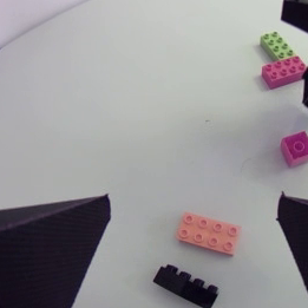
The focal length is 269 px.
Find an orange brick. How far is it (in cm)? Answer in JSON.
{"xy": [207, 234], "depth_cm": 26.3}
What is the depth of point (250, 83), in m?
0.378
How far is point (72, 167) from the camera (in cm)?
35.0
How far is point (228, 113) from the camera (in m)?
0.357
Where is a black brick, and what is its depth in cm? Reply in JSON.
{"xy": [186, 287], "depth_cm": 22.8}
